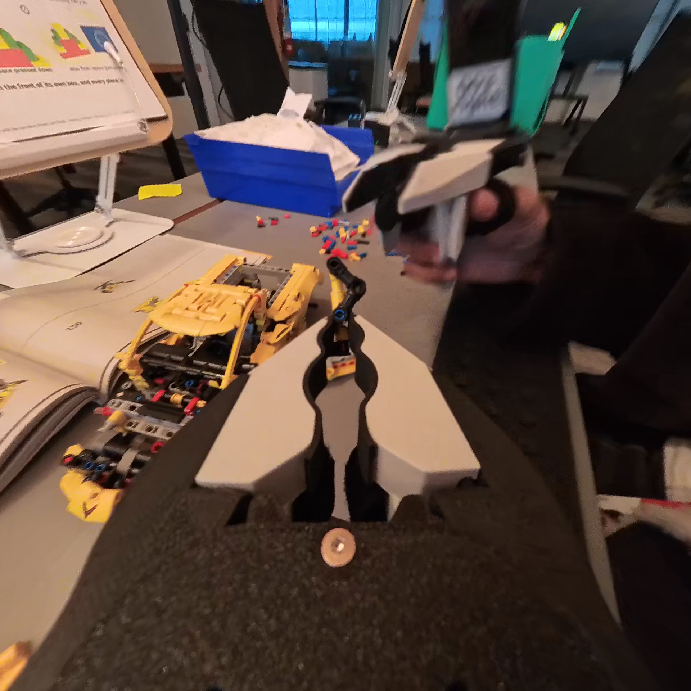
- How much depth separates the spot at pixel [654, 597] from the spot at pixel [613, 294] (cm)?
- About 7.2 cm.
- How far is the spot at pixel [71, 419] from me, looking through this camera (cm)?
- About 22.8 cm.
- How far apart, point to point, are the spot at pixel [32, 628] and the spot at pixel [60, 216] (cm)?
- About 280.0 cm.
